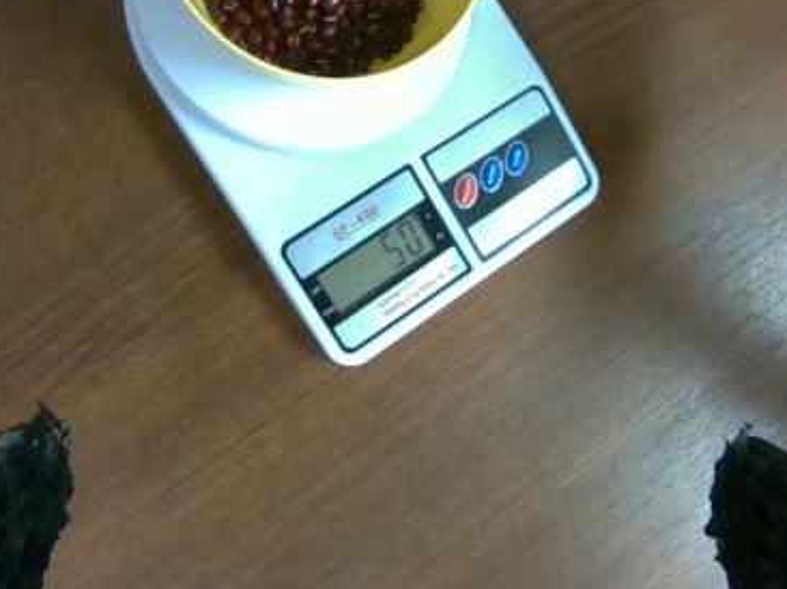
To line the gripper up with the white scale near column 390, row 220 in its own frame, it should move 6mm to the left and 61mm down.
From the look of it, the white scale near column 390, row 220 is 305mm from the camera.
